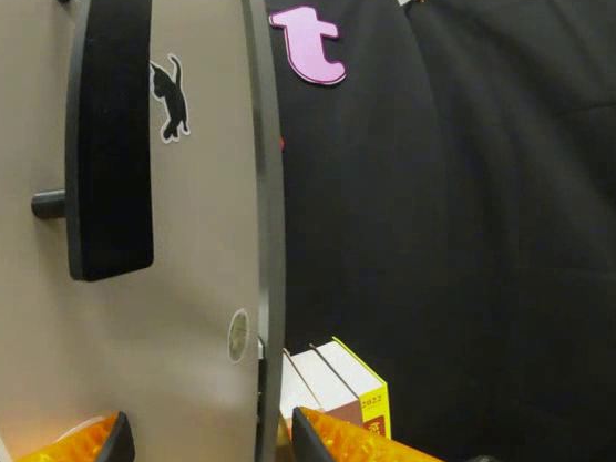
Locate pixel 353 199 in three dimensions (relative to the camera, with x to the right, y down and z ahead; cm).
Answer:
(11.0, -8.1, 81.9)

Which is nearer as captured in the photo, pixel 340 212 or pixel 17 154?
pixel 17 154

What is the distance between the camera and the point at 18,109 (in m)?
0.086

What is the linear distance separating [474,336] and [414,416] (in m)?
0.310

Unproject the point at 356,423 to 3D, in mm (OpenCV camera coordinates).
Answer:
(70, 236, 338)

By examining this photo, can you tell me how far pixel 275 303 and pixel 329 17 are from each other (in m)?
0.936

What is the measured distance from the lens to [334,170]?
0.806 m

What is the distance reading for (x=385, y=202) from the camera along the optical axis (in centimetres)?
84.2

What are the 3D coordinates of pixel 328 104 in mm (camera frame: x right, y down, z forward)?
(67, -343, 810)

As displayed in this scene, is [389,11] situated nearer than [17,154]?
No

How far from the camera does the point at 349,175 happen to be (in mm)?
818

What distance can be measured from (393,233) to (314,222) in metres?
0.208

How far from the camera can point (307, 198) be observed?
78.5cm

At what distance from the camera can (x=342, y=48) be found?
839 millimetres

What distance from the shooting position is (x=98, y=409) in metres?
0.117

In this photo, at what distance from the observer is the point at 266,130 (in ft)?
0.954

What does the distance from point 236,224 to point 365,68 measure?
804 millimetres

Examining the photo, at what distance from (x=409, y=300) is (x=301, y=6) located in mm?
935

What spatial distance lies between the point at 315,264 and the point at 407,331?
12.87 inches

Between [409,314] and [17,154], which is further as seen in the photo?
[409,314]

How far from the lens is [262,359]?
0.307 meters
